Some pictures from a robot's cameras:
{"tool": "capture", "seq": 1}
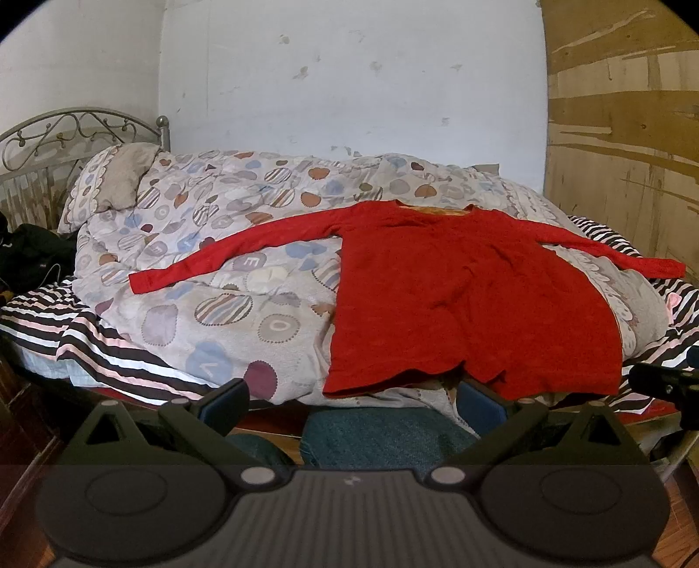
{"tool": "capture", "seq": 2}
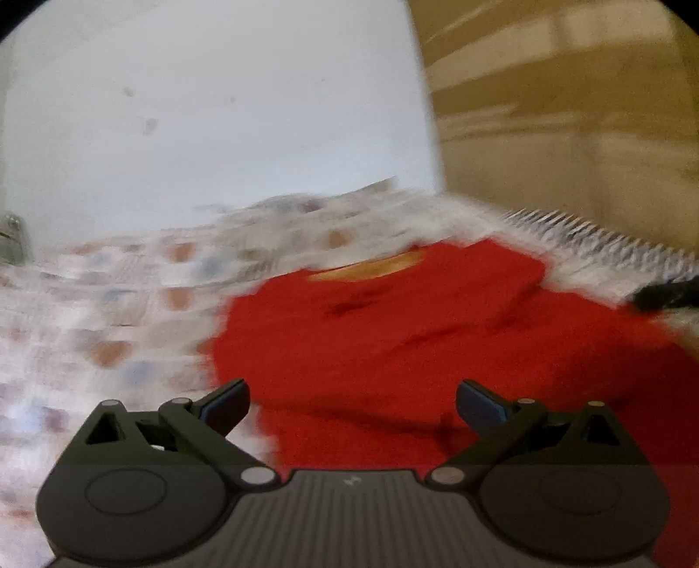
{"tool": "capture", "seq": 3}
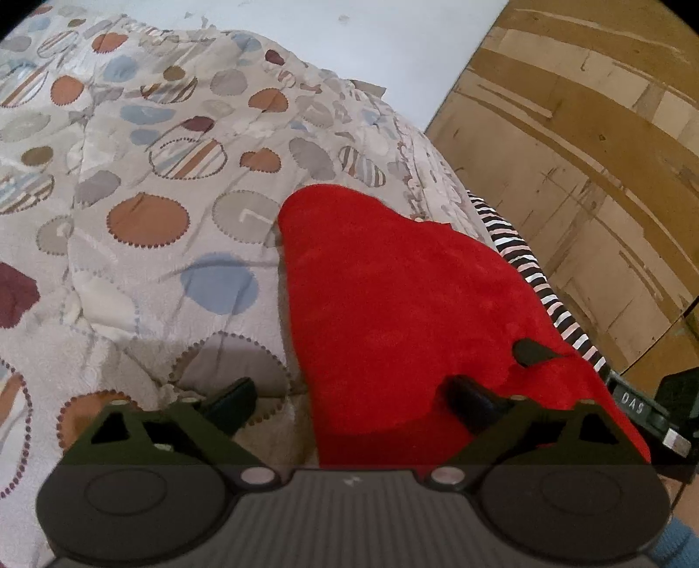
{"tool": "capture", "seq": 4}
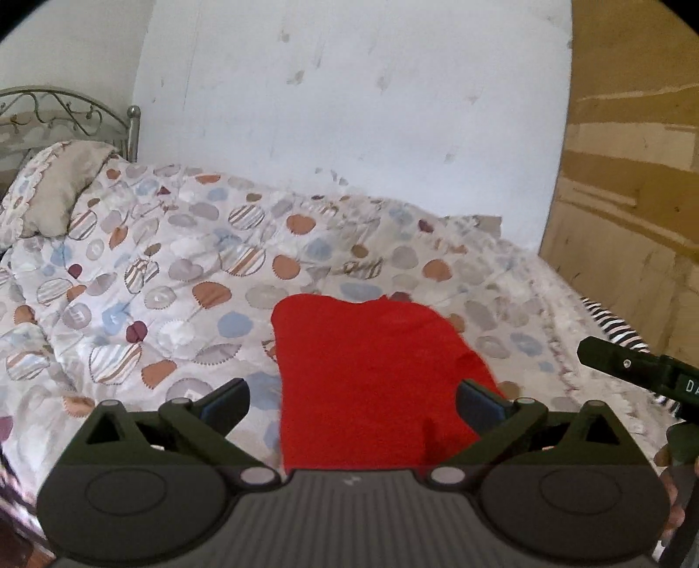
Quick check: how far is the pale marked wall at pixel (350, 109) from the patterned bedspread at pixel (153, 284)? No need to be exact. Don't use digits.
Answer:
fifty-one inches
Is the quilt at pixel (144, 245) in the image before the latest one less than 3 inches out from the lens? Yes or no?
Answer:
no
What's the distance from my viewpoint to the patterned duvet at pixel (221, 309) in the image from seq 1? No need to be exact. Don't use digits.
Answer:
sixteen inches
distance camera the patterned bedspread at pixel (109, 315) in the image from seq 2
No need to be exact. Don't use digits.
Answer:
sixteen inches
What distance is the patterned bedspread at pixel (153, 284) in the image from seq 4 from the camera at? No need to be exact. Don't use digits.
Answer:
eighteen inches
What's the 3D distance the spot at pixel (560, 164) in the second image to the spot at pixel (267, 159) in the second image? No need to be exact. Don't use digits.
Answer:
forty-eight inches
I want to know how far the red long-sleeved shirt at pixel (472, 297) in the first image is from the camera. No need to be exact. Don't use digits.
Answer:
fourteen inches
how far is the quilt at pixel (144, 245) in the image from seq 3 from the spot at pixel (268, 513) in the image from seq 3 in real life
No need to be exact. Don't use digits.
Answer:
eight inches
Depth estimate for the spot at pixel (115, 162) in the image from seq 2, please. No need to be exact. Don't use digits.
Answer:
forty-four inches
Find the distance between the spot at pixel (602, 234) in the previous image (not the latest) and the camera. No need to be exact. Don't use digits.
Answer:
twenty-six inches
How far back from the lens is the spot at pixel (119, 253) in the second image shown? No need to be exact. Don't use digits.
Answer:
twenty-two inches
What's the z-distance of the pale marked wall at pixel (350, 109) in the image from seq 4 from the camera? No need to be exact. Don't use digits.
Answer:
fifty-three inches
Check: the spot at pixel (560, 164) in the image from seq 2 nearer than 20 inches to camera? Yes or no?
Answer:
no
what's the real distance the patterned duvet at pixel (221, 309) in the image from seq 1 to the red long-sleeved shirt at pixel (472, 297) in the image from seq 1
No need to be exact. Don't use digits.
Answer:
thirteen inches
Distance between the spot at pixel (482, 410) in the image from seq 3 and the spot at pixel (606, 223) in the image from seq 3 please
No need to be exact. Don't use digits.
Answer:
thirty-four inches
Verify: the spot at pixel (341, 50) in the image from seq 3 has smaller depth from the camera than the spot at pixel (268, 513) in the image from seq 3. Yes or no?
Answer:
no
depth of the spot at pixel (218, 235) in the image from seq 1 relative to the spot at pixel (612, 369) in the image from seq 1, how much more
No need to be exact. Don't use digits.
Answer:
fifteen inches
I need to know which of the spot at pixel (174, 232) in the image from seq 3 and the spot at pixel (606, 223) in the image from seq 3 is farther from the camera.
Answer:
the spot at pixel (606, 223) in the image from seq 3
